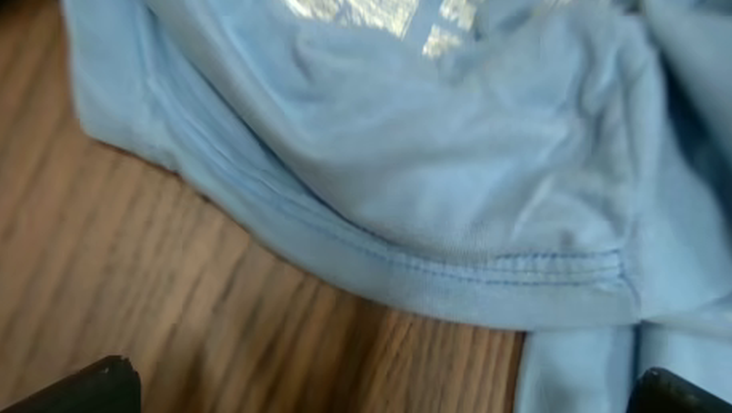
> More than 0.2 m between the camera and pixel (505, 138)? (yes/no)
No
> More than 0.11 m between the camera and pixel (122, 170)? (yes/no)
Yes
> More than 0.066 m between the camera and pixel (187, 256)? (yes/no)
Yes
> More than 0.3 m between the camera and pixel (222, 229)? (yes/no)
No
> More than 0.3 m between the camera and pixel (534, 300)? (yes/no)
No
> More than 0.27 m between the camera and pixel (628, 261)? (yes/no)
No
